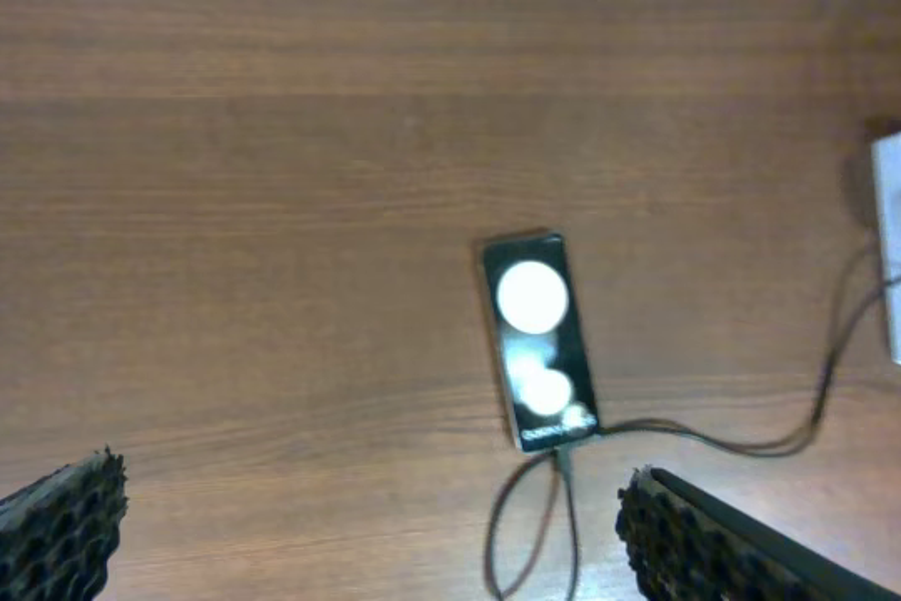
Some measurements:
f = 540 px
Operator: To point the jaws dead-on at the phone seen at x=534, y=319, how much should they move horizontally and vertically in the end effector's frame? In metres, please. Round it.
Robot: You'd move 0.12 m right and 0.13 m down.
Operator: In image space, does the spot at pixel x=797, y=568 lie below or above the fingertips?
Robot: The spot at pixel x=797, y=568 appears below the fingertips in the photo.
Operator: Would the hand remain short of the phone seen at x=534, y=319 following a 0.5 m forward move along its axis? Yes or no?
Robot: No.
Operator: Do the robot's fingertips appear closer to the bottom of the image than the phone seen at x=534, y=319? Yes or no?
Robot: Yes.
